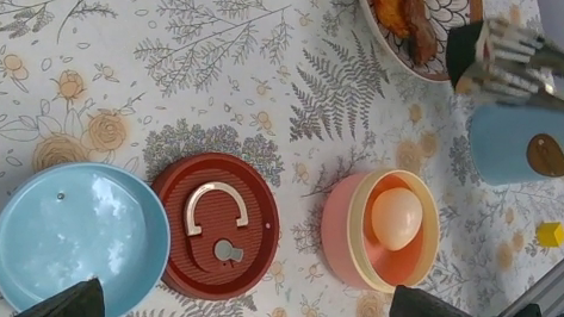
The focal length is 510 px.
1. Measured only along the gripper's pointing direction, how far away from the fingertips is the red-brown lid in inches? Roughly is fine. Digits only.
8
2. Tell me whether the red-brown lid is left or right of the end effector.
left
